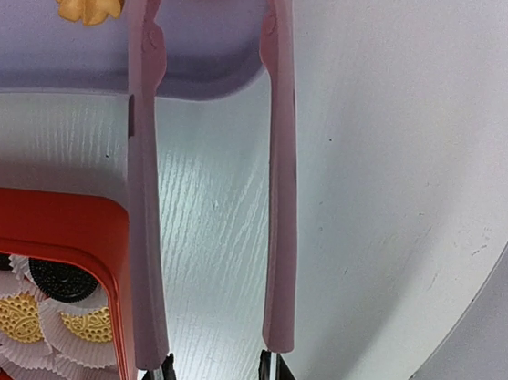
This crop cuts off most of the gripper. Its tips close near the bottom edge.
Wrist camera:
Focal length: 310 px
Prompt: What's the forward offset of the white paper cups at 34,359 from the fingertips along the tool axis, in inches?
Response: Estimated 2.6 in.

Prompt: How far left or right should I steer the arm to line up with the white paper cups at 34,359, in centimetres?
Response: Close to 14.2 cm left.

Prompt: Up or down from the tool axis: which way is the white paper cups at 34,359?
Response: Shift down.

